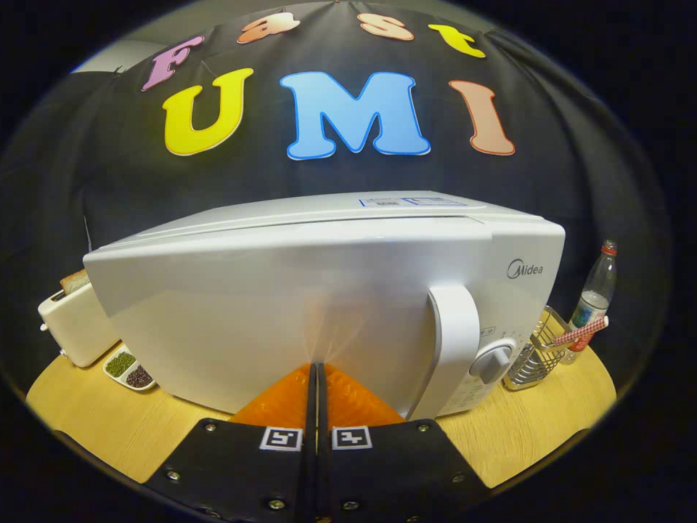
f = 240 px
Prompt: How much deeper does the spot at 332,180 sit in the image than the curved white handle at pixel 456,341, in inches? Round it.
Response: 17 in.

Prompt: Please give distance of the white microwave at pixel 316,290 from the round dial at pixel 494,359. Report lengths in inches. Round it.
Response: 5 in.

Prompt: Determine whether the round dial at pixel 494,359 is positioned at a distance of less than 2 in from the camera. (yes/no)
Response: No.

